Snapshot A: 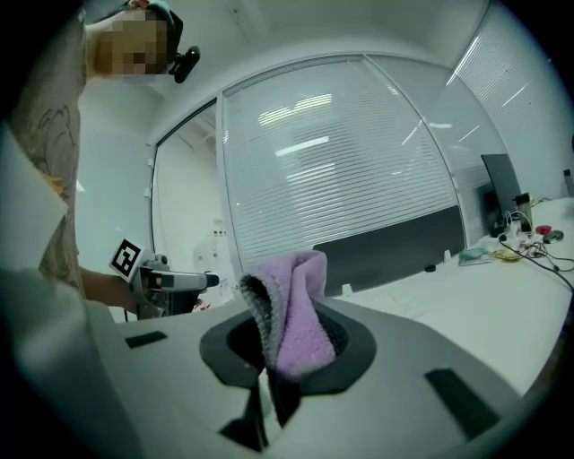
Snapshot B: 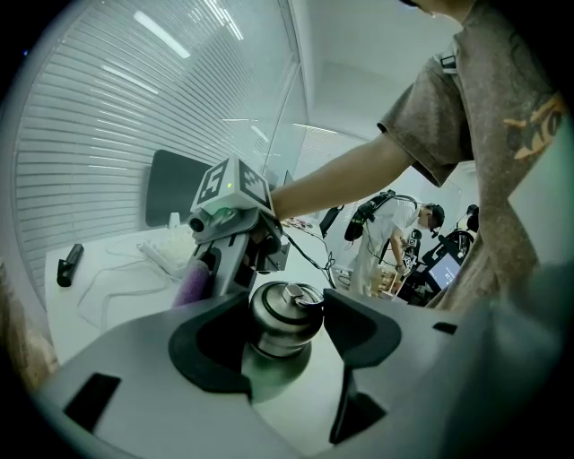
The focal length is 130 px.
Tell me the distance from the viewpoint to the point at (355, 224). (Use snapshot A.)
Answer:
The estimated depth of the point at (355, 224) from the camera is 57.3 cm.
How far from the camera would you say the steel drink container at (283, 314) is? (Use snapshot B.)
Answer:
The steel drink container at (283, 314) appears at a camera distance of 7.5 cm.
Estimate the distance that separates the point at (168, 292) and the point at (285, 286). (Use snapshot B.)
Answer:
The distance of the point at (168, 292) from the point at (285, 286) is about 22.8 cm.
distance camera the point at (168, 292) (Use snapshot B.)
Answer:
The point at (168, 292) lies at roughly 17.6 cm from the camera.
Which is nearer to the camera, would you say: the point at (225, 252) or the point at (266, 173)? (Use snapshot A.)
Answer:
Comparing the point at (225, 252) with the point at (266, 173), the nearer to the camera is the point at (266, 173).
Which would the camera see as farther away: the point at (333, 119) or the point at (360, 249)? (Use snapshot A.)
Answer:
Of the point at (333, 119) and the point at (360, 249), the more distant from the viewpoint is the point at (333, 119).
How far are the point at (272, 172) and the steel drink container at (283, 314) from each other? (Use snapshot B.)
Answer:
The straight-line distance between the point at (272, 172) and the steel drink container at (283, 314) is 133.2 cm.
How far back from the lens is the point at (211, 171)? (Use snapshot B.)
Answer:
Measured from the camera, the point at (211, 171) is 16.1 cm away.
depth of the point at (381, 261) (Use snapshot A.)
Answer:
In camera coordinates, the point at (381, 261) has a depth of 50.2 cm.
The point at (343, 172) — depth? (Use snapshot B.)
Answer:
The camera sees the point at (343, 172) at a depth of 18.1 cm.
